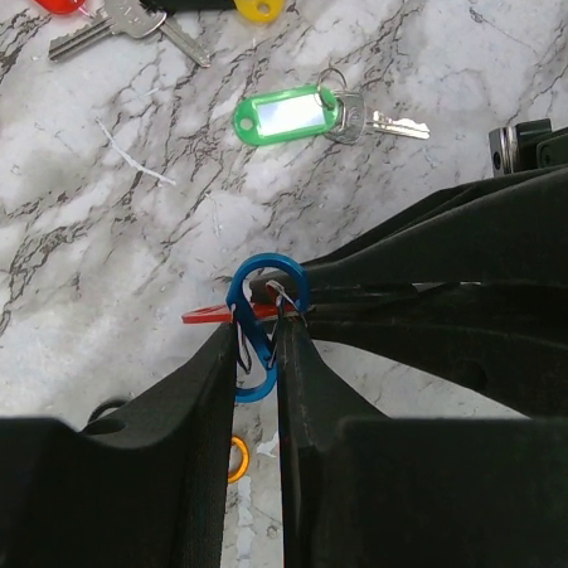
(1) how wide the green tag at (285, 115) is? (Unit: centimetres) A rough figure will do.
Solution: 2 centimetres
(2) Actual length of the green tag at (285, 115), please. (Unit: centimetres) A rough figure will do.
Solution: 5 centimetres
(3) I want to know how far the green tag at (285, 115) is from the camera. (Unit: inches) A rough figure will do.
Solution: 9 inches
